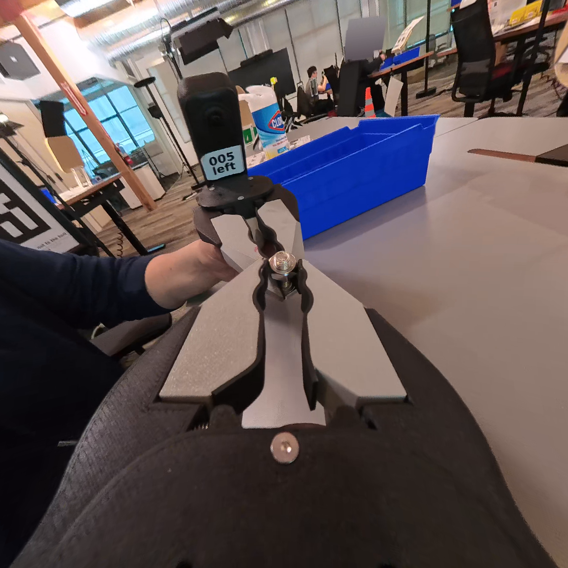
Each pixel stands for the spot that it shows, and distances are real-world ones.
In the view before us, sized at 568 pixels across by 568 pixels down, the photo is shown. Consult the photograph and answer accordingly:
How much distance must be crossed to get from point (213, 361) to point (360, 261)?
281 mm

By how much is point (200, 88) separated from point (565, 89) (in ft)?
13.182

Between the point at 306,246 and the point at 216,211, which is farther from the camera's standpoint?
the point at 306,246

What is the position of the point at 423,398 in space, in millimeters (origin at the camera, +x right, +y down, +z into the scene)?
(37, 30, 63)

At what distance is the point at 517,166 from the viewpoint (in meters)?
0.375

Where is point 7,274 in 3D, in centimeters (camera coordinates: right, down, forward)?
(-33.7, -1.2, 29.1)

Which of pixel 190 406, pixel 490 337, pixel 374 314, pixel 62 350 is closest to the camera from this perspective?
pixel 190 406

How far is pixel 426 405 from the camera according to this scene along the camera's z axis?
0.202 feet

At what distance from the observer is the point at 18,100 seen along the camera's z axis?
375.6 centimetres

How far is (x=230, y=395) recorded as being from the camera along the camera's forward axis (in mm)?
66

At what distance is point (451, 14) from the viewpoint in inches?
78.09

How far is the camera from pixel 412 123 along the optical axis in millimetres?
398

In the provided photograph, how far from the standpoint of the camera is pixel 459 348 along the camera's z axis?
0.634 feet

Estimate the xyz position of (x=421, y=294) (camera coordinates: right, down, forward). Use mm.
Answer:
(142, 11, 246)

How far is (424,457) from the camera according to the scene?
1.91 inches

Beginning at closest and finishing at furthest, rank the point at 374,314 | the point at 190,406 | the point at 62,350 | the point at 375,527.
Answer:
1. the point at 375,527
2. the point at 190,406
3. the point at 374,314
4. the point at 62,350

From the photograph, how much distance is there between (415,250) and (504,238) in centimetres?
8.9

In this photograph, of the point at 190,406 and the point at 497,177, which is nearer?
the point at 190,406

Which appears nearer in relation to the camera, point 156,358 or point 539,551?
point 539,551

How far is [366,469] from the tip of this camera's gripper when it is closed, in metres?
0.119

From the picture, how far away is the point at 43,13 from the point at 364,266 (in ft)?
19.677

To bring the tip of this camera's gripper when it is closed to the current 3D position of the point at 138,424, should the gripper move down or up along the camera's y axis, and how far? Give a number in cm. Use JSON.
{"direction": "down", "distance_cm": 4.8}

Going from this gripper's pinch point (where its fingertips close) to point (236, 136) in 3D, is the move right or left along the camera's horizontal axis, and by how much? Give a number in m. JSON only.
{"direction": "left", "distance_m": 0.041}

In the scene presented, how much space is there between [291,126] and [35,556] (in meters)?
2.371

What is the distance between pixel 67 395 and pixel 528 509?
0.387m

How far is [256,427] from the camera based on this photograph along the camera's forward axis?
19.6cm

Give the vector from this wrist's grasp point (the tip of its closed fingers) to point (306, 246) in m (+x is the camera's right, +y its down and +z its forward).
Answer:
(0.038, -0.047, 0.239)
